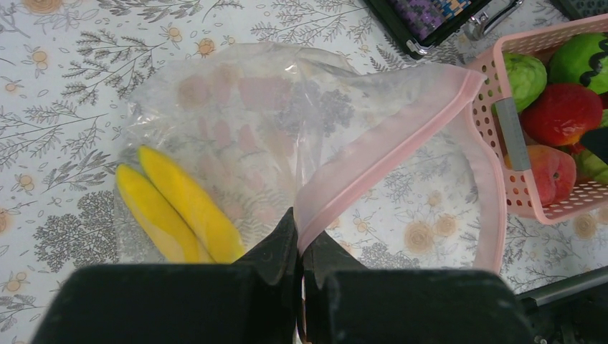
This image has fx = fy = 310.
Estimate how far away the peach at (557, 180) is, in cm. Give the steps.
Physical span ≈ 6.3 cm
Opposite edges: (548, 146), (562, 200)
Apparent span = √((562 - 548)² + (200 - 146)²) = 56 px
Depth = focal length × physical span / apparent span = 310 × 6.3 / 56 = 34.9 cm
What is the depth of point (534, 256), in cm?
42.0
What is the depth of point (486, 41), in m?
0.423
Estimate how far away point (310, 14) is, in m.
0.379
